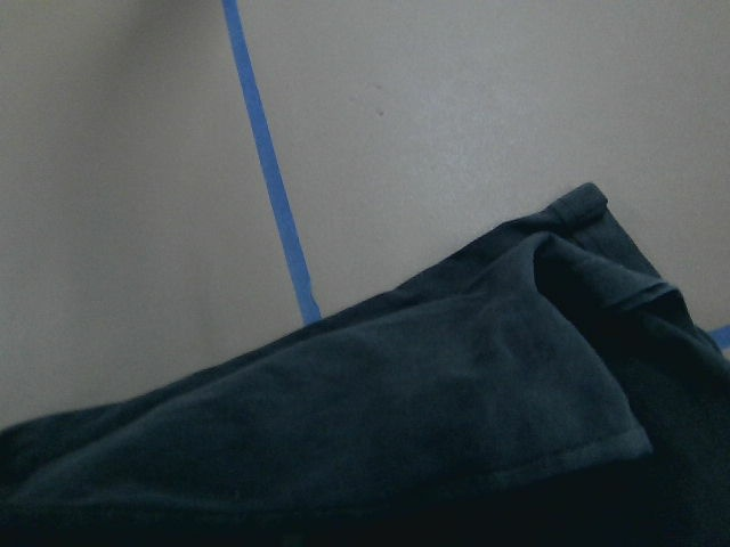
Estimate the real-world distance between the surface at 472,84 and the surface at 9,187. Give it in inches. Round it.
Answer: The 3D distance between the surface at 472,84 and the surface at 9,187 comes to 12 inches.
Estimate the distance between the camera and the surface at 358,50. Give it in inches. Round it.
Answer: In this image, the depth of the surface at 358,50 is roughly 14 inches.
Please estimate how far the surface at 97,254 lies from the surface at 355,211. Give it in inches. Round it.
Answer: The surface at 97,254 and the surface at 355,211 are 6 inches apart.
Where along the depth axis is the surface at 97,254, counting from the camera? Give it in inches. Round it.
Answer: The surface at 97,254 lies at roughly 12 inches from the camera.
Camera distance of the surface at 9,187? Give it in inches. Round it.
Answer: The camera sees the surface at 9,187 at a depth of 13 inches.
